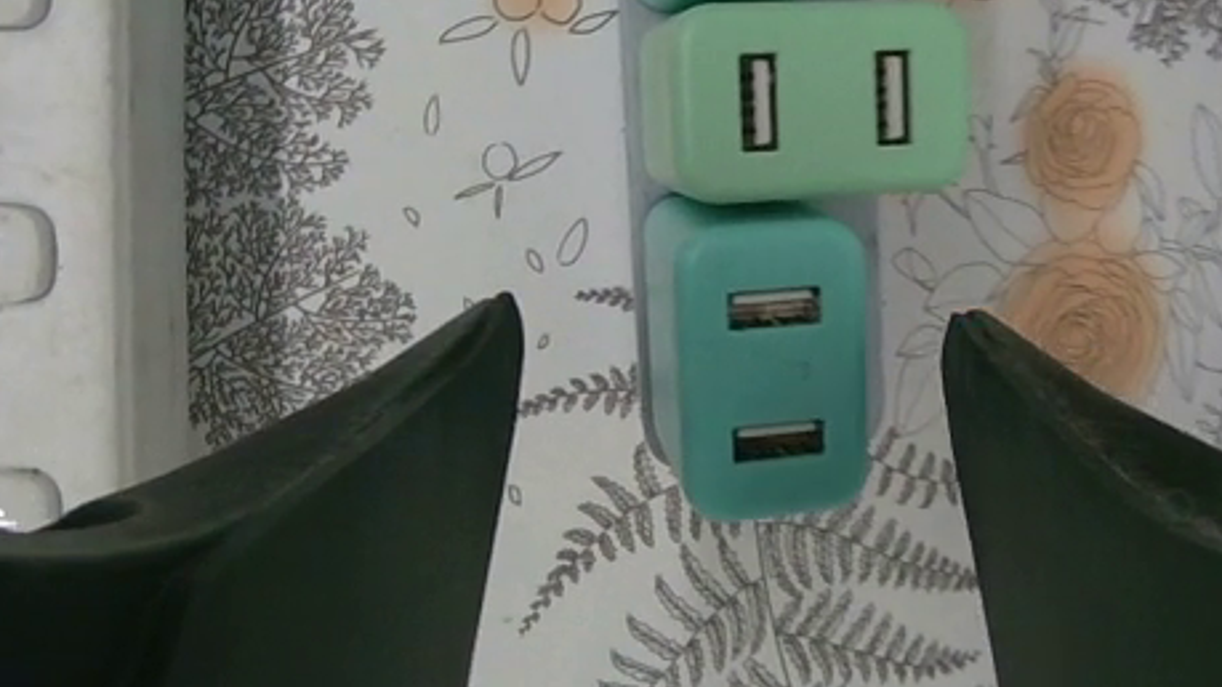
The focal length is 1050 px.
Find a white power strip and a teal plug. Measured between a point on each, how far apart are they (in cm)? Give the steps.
White power strip: at (35, 280), depth: about 16.0 cm
Teal plug: at (757, 291), depth: about 13.6 cm
Gap in the image plane: about 11.1 cm
Depth gap = 16.0 - 13.6 = 2.4 cm
Total distance = sqrt(gap in the image plane^2 + depth gap^2) = sqrt(11.1^2 + 2.4^2) = 11.4 cm
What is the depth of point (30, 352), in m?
0.16
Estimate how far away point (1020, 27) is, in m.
0.22
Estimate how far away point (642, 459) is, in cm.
21.0
